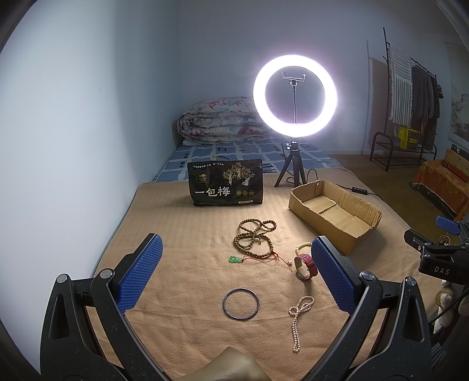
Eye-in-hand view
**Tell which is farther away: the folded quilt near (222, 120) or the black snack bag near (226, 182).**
the folded quilt

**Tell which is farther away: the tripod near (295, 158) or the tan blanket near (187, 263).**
the tripod

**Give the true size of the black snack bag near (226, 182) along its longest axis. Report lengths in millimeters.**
about 236 mm

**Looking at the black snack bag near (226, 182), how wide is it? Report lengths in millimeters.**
about 145 mm

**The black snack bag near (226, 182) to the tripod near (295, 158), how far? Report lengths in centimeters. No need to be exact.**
about 24 cm

